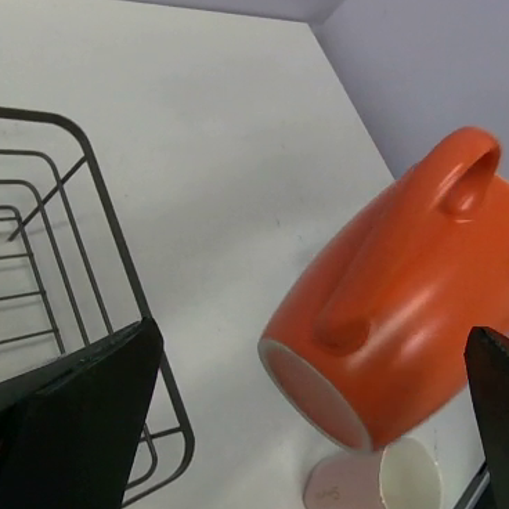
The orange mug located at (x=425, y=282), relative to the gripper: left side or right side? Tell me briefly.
Hmm, right.
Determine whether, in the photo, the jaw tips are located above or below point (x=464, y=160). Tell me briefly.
In the photo, the jaw tips are below point (x=464, y=160).
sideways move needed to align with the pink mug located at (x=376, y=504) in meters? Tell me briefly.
About 0.040 m to the right.
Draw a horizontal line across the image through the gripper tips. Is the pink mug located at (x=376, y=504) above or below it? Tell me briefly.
In the image, the pink mug located at (x=376, y=504) is below the gripper tips.
